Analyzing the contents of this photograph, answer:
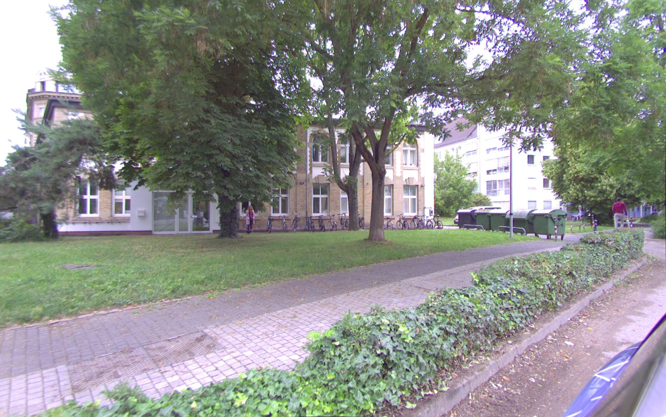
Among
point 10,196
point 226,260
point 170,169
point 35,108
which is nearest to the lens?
point 226,260

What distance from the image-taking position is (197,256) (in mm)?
9274

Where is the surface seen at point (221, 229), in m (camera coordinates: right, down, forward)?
(-4.97, 1.12, 15.94)

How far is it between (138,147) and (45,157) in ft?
18.3

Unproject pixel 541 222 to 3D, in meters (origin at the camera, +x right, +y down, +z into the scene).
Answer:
(10.58, 0.85, 17.11)

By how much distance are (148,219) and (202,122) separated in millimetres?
12070

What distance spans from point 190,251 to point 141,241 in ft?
18.6

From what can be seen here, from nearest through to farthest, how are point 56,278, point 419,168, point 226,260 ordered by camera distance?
point 56,278 → point 226,260 → point 419,168

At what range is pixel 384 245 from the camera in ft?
36.9

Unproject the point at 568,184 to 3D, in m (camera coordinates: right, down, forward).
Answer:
(22.84, -1.89, 32.79)

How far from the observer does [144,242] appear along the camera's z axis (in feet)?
47.1

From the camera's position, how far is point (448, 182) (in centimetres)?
4086

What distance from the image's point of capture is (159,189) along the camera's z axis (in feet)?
32.1

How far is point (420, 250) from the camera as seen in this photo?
10199 millimetres

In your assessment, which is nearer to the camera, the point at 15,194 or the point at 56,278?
the point at 56,278

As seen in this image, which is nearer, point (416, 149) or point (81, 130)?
point (81, 130)

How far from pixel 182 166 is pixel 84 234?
14.1 metres

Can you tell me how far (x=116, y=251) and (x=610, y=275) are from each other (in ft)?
43.8

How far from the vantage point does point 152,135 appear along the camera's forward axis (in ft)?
31.3

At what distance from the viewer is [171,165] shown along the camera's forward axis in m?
9.37

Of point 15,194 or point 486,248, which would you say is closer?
point 486,248

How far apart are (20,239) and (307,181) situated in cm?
1535

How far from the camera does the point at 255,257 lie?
9284 mm
